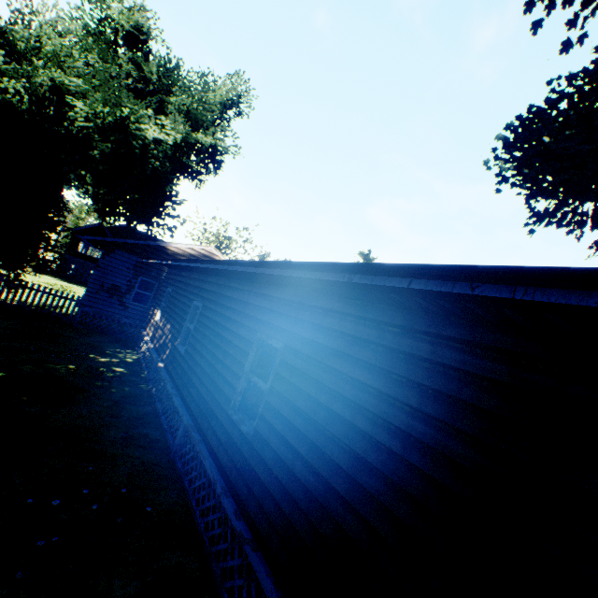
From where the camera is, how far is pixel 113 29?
27.4 m

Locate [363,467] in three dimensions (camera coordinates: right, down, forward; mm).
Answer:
(653, 1721, 3051)

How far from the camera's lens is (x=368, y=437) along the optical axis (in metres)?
3.12

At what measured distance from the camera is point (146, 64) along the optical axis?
27.1 meters

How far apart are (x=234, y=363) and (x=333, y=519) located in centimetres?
356

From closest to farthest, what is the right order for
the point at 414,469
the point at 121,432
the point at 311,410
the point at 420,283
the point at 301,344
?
1. the point at 420,283
2. the point at 414,469
3. the point at 311,410
4. the point at 301,344
5. the point at 121,432

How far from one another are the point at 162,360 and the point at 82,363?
9.32 ft

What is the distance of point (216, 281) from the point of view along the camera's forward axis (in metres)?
8.78

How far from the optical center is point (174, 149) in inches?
1144

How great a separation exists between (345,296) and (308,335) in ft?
2.96

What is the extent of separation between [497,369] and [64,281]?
39408 mm

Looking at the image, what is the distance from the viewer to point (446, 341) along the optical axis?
2809 millimetres

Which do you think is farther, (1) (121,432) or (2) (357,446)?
(1) (121,432)

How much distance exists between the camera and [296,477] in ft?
12.2

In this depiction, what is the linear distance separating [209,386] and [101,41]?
36.4m

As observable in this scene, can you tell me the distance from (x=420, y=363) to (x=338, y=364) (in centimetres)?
113

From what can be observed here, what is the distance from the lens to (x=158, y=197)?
30.5m

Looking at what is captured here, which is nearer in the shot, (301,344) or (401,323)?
(401,323)

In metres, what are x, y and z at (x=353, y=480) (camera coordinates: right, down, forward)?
(0.56, 1.87, 3.08)

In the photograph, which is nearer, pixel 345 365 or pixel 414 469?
pixel 414 469

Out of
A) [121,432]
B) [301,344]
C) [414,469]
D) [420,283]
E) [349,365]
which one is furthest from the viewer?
[121,432]

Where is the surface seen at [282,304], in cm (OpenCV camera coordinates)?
(-29, 9, 538)

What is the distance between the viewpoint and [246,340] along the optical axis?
603cm
